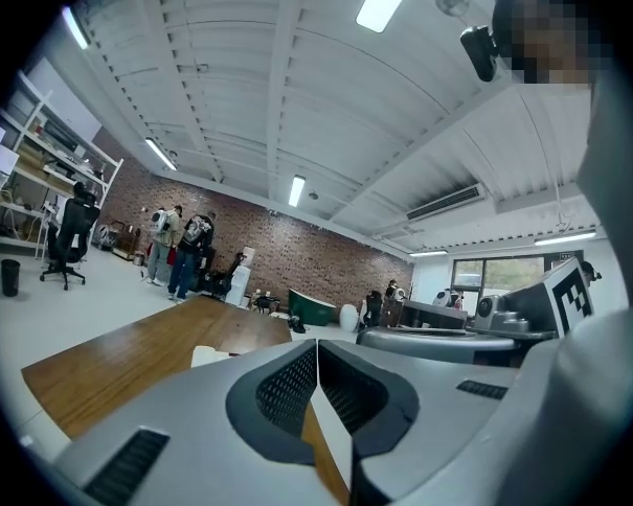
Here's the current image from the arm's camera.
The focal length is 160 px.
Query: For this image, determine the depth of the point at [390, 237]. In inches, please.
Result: Roughly 161.5 in.
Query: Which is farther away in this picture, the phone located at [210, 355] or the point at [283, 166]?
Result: The point at [283, 166].
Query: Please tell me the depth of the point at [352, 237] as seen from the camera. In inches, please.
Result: Roughly 175.2 in.
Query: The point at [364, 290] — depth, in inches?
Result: Roughly 173.3 in.
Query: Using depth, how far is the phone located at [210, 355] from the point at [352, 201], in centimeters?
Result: Roughly 312.9 cm.
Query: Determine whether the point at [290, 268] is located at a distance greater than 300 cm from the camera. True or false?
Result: True.
